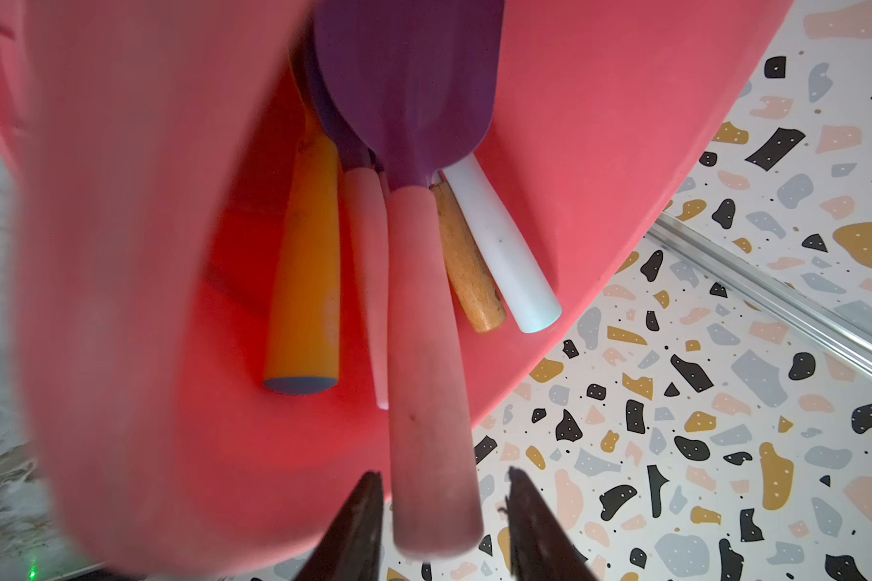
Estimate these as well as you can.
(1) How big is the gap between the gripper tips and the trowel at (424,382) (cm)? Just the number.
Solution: 3.0
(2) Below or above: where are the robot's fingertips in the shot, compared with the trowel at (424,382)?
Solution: below
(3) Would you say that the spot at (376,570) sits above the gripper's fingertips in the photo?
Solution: no
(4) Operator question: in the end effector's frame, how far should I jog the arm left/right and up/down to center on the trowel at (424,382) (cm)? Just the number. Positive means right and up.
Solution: -0.7, 2.6
